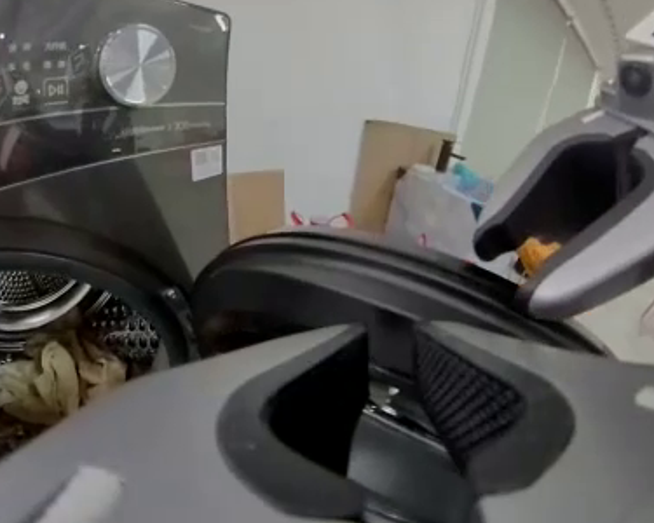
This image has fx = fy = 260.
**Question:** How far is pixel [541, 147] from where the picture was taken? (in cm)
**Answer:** 10.9 cm

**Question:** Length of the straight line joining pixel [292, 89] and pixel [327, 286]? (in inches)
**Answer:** 36.4 in

